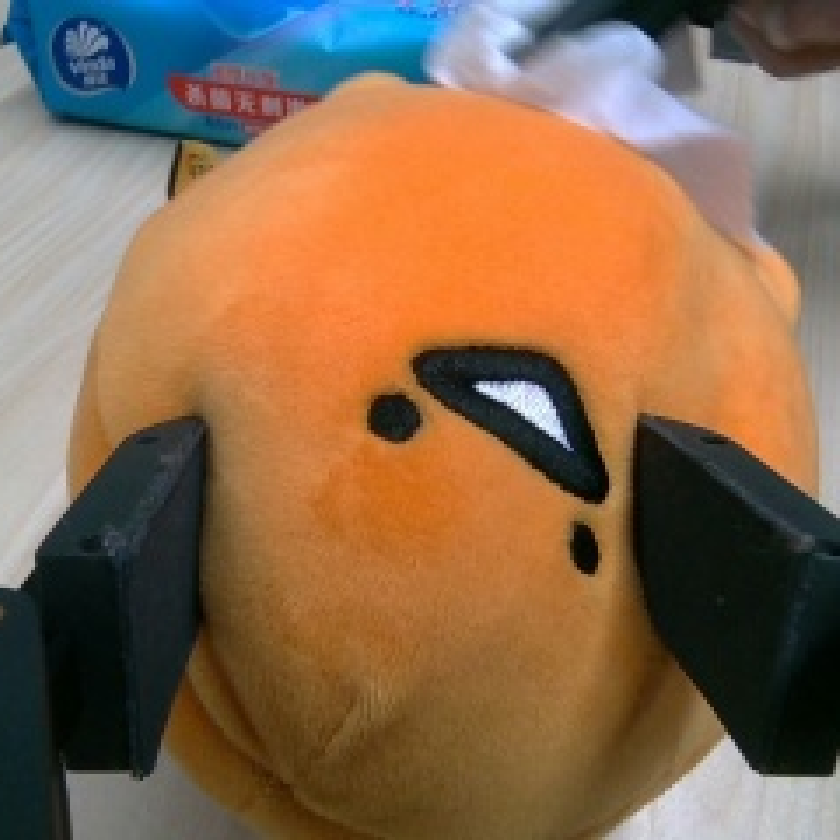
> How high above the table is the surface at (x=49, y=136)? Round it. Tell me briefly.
It's 0 centimetres up.
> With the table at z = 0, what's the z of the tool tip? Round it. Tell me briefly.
The drop is 7 centimetres.
